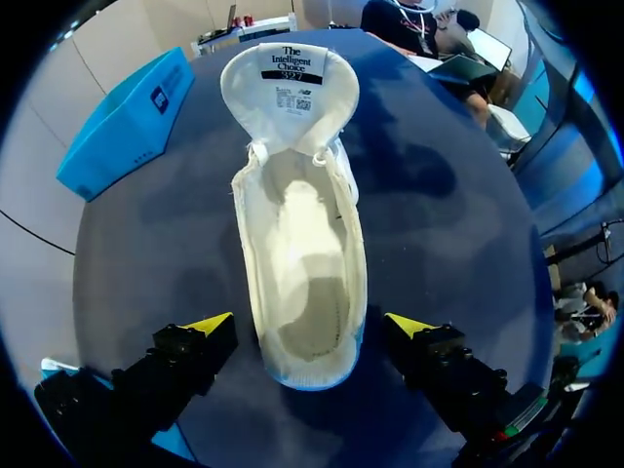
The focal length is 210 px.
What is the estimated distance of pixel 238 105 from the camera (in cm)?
9.7

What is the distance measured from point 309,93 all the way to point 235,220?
0.560 ft

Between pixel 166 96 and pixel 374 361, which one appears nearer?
pixel 374 361

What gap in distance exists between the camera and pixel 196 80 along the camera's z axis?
0.40m

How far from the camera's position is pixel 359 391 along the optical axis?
16.4 cm

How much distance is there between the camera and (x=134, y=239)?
0.774ft

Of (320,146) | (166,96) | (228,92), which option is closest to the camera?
(228,92)

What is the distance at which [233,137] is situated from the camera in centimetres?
28.1

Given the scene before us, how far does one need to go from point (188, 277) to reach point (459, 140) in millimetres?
466

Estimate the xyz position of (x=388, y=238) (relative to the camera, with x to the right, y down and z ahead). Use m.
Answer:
(0.086, -0.001, 0.214)

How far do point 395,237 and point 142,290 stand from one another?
33.3 cm

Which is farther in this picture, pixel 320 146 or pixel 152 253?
pixel 152 253

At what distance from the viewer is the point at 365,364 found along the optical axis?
6.82 inches

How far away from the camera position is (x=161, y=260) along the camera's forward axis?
221mm

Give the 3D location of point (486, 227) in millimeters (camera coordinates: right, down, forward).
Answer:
(245, -16, 209)

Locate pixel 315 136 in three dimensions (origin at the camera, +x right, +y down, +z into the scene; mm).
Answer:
(4, -69, 127)

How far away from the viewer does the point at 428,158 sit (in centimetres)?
24.8

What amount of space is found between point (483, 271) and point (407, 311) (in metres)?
0.12

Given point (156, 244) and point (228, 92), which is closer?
point (228, 92)

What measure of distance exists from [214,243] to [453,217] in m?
0.30

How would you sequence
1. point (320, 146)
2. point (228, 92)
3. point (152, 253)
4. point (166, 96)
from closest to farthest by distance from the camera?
point (228, 92) → point (320, 146) → point (152, 253) → point (166, 96)

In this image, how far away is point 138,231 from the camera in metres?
0.24

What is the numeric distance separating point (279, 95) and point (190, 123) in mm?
335
